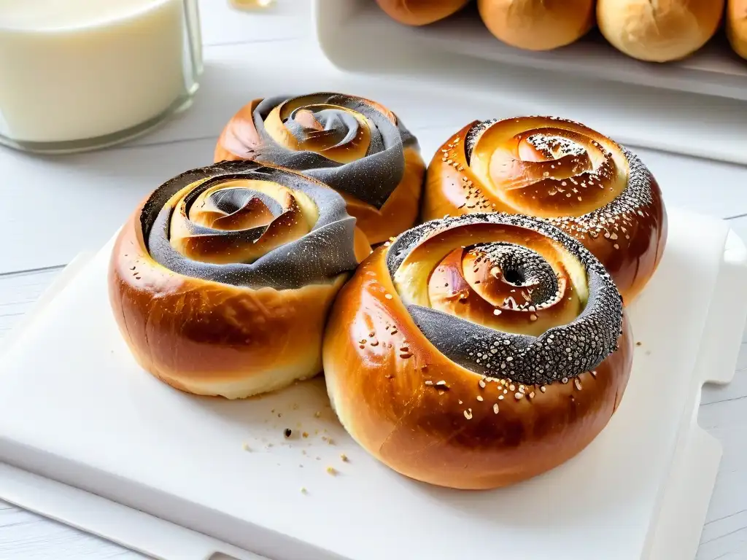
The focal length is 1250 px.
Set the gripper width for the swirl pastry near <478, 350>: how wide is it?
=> Around 9.5 cm.
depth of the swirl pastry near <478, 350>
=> Around 38.3 cm.
